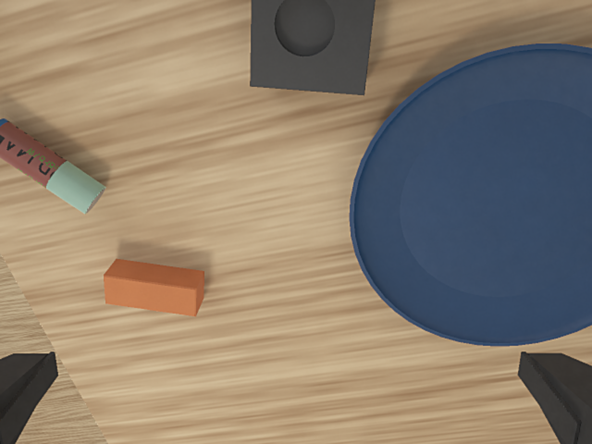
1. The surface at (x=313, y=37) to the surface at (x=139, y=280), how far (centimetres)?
Approximately 18.5cm
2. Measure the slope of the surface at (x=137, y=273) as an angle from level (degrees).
Approximately 90 degrees
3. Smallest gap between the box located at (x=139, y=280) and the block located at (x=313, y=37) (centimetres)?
Approximately 13.5cm
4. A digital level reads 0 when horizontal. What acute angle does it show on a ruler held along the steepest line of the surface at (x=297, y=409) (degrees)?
Approximately 0 degrees
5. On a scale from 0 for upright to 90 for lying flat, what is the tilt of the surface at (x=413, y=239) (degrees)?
Approximately 90 degrees
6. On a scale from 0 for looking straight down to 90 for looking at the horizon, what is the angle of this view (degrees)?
Approximately 27 degrees
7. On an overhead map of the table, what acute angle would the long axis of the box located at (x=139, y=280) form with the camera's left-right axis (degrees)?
Approximately 6 degrees
